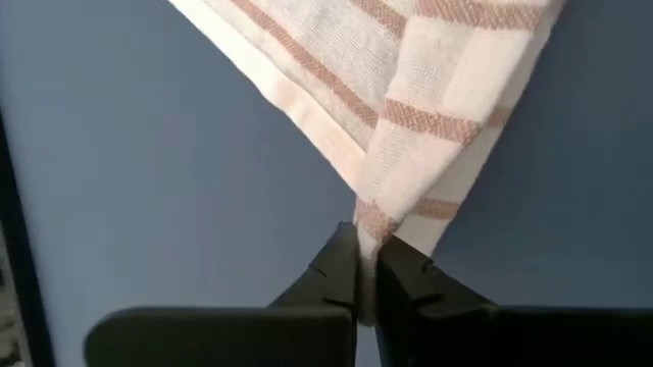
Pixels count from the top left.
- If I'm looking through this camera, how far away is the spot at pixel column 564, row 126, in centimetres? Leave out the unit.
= 10.9
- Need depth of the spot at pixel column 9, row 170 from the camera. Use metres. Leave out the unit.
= 0.314
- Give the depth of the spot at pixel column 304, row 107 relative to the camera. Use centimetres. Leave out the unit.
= 14.5
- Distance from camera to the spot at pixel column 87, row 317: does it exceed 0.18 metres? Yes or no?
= Yes.
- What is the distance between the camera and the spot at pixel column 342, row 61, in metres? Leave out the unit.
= 0.133
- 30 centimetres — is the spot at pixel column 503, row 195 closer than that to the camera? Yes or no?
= Yes.
